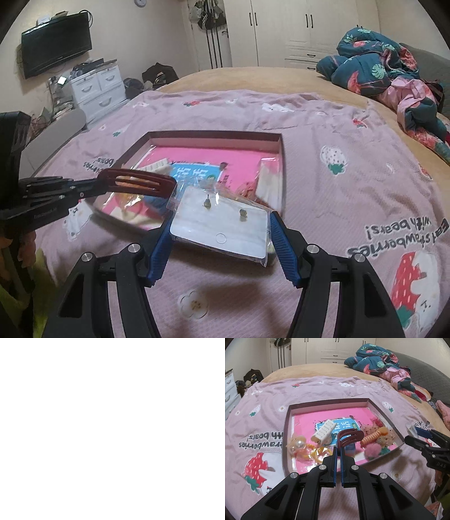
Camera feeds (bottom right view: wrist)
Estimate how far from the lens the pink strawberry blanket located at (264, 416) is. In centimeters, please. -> 25.2
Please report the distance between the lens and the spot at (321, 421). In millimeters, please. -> 277
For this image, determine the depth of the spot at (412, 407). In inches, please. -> 16.4
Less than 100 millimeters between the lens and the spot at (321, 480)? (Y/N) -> Y.
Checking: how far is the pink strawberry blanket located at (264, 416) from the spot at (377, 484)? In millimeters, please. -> 367
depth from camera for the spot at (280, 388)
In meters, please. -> 0.400
